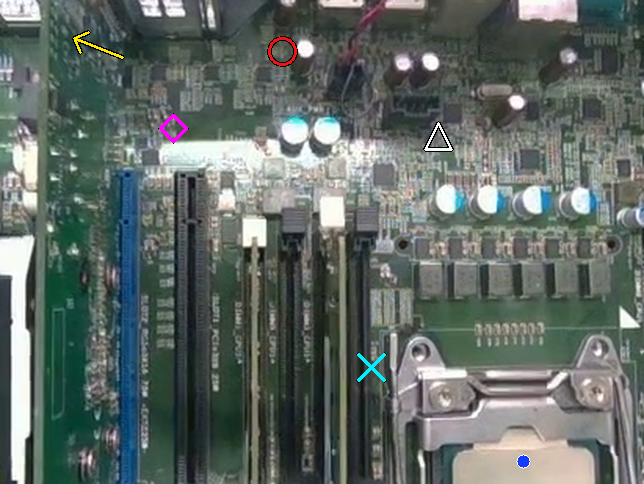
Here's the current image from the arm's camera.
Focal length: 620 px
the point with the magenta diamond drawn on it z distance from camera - 18.5 cm
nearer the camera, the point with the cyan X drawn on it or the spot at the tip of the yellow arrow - the spot at the tip of the yellow arrow
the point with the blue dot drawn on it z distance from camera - 18.0 cm
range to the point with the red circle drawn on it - 19.1 cm
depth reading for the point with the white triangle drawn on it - 19.4 cm
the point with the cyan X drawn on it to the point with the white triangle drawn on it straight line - 7.3 cm
